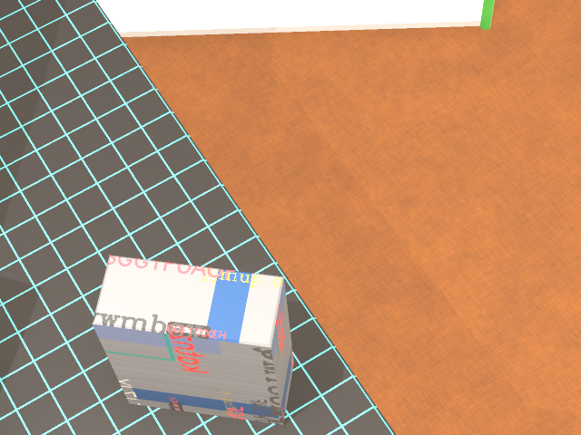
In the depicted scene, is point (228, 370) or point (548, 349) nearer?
point (228, 370)

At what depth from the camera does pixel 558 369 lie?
148.7 cm

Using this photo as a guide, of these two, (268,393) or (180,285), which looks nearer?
(180,285)

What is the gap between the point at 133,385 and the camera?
1.761 ft

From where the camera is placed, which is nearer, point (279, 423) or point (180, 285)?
point (180, 285)

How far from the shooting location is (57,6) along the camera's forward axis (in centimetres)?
67.1

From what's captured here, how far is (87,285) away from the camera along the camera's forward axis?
0.59 meters

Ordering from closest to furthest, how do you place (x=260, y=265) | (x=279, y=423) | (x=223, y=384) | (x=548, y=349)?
(x=223, y=384) → (x=279, y=423) → (x=260, y=265) → (x=548, y=349)

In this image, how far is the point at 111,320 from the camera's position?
0.48 metres

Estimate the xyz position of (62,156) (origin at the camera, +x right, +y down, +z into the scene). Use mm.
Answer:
(-115, -31, 625)

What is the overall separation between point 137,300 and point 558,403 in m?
1.07

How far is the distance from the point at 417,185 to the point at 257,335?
45.62 inches

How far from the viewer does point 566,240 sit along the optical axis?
1568mm

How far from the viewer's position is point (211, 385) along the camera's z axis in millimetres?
521

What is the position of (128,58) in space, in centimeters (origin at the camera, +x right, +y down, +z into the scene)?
(-8.5, -8.4, 65.2)

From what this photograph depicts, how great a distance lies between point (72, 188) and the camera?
616 millimetres

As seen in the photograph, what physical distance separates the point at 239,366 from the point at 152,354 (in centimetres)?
3.6

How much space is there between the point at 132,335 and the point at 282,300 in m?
0.06

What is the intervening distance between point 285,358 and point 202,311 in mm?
62

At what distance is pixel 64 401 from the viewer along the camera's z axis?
0.56 m

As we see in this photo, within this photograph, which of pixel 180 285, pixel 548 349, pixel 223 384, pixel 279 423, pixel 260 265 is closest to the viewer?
pixel 180 285

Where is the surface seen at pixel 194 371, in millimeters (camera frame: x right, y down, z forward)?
(-39, 63, 509)

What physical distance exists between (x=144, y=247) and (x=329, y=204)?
1.02 metres
